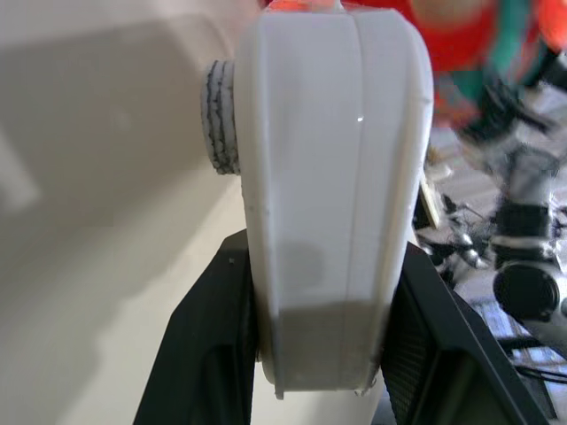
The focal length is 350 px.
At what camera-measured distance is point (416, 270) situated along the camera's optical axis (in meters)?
0.07

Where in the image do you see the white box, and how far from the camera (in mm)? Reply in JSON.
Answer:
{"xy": [332, 178], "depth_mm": 58}

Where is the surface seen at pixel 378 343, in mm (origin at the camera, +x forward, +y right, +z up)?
(71, 19, -26)

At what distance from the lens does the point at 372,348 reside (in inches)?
2.79

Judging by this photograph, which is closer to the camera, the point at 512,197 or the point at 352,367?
the point at 352,367

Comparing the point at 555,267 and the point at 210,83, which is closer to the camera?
the point at 210,83

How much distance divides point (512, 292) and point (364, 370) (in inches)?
16.80

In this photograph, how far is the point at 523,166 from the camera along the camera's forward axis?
0.38 meters

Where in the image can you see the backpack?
(469,44)

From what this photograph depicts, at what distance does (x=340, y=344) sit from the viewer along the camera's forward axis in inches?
2.77

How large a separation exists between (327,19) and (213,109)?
0.03m

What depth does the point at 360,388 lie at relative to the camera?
0.257 feet

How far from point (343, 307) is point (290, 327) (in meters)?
0.01

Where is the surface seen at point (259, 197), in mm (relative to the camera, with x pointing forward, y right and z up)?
(59, -4, 3)

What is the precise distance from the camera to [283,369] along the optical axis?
2.93 inches

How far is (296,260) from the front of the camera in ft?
0.20

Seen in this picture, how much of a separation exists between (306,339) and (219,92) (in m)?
0.05

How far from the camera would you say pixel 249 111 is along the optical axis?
57mm

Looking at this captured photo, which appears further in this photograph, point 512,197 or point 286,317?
point 512,197
